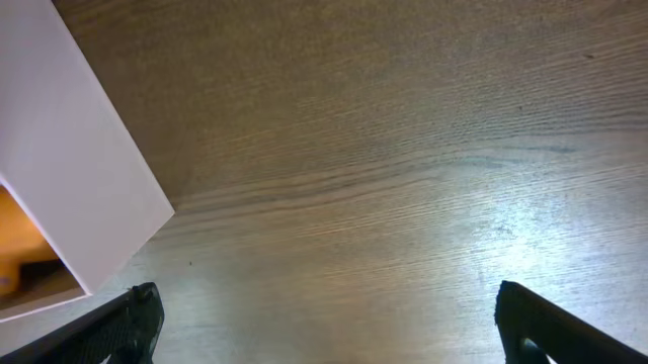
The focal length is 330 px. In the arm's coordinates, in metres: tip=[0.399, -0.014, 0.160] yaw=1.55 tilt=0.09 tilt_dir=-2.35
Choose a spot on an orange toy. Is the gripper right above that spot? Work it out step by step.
Orange toy: at (25, 248)
Going straight down, the gripper lands at: (336, 146)
Gap right in the picture ≈ -0.220 m
Gap up in the picture ≈ -0.066 m
Picture right, in the arm's axes = (cos(yaw), sin(yaw)) = (cos(1.55), sin(1.55)) = (0.021, 1.000)
Picture up, in the arm's axes = (-sin(yaw), cos(yaw)) = (-1.000, 0.021)
Move = gap right · picture right + gap up · picture up = -0.220 · (0.021, 1.000) + (-0.066) · (-1.000, 0.021) = (0.061, -0.221) m
New position = tip + move = (0.399, -0.014) + (0.061, -0.221) = (0.460, -0.235) m
Length of the move = √(0.061² + (-0.221)²) = 0.229 m
Lined up (within 0.02 m)? 0.229 ≥ 0.02, so no
